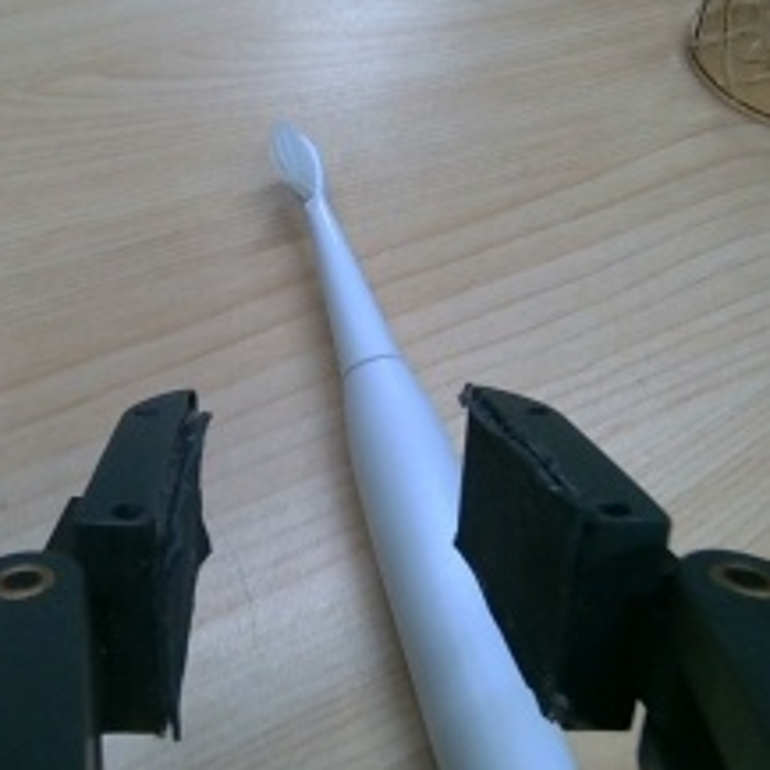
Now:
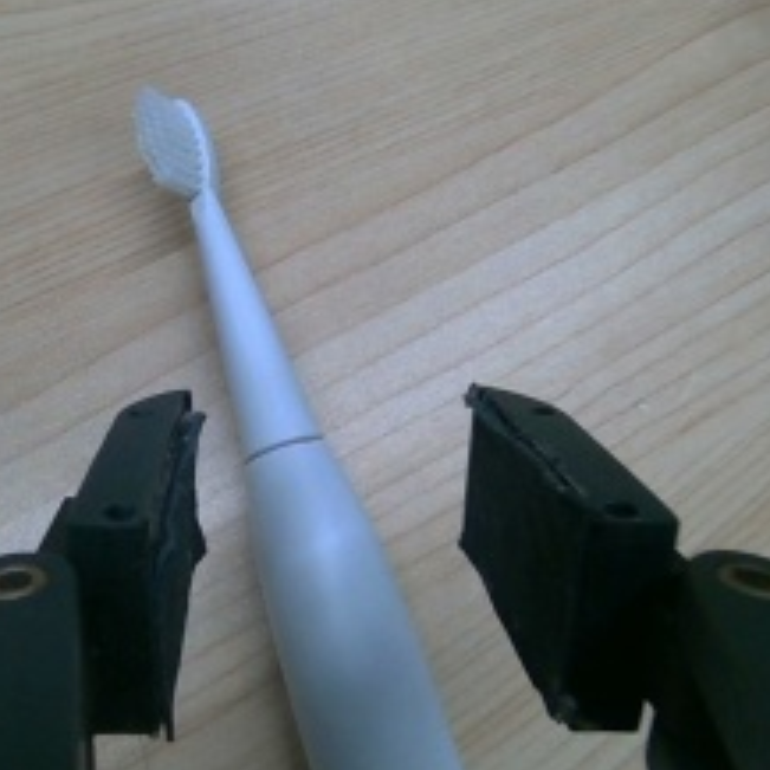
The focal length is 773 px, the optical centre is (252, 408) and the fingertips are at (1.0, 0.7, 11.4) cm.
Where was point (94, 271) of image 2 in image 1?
[222, 251]
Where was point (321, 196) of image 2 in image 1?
[398, 218]
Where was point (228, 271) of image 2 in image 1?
[336, 250]
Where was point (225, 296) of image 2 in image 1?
[333, 267]
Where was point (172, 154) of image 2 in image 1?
[297, 167]
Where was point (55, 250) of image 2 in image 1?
[192, 234]
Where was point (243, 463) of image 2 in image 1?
[340, 382]
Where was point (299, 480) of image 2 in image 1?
[389, 392]
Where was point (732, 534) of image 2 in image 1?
[719, 481]
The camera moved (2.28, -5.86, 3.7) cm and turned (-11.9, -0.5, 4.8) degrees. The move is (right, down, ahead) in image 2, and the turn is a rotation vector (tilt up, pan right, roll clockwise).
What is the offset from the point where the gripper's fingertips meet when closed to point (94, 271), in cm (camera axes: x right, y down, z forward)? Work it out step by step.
Same point in image 1: (222, 251)
Lens distortion: small
Without the rotation = (222, 251) rotated by (11.9, 0.5, -4.8) degrees = (206, 77)
Parallax in y = 77 - 271 = -194 px
Pixels from centre = 77 - 408 = -331 px
Depth = (focal length * move down - pixels from centre * move ahead) / parallax = (773 * (-5.86) - (-331) * 3.7) / (-194) = (-4529.78 - (-1224.7)) / (-194) = -3305.08 / (-194) = 17.0 cm
Right of the camera = (x - centre x) * depth / focal length = (94 - 252) * 17.0 / 773 = -3.5 cm
Down from the camera = (y - centre y) * depth / focal length = (271 - 408) * 17.0 / 773 = -3.0 cm
From the fingertips = (right, down, depth) - fingertips = (-3.5, -3.0, 17.0) - (1.0, 0.7, 11.4) = (-4.5, -3.7, 5.6) cm
Between the fingers? no
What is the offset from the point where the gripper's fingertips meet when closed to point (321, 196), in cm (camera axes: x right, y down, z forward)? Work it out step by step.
Same point in image 1: (398, 218)
Lens distortion: small
Without the rotation = (398, 218) rotated by (11.9, 0.5, -4.8) degrees = (392, 22)
Parallax in y = 22 - 196 = -174 px
Pixels from centre = 22 - 408 = -386 px
Depth = (focal length * move down - pixels from centre * move ahead) / parallax = (773 * (-5.86) - (-386) * 3.7) / (-174) = (-4529.78 - (-1428.2)) / (-174) = -3101.58 / (-174) = 17.8 cm
Right of the camera = (x - centre x) * depth / focal length = (321 - 252) * 17.8 / 773 = 1.6 cm
Down from the camera = (y - centre y) * depth / focal length = (196 - 408) * 17.8 / 773 = -4.9 cm
From the fingertips = (right, down, depth) - fingertips = (1.6, -4.9, 17.8) - (1.0, 0.7, 11.4) = (0.6, -5.6, 6.4) cm
Between the fingers? no
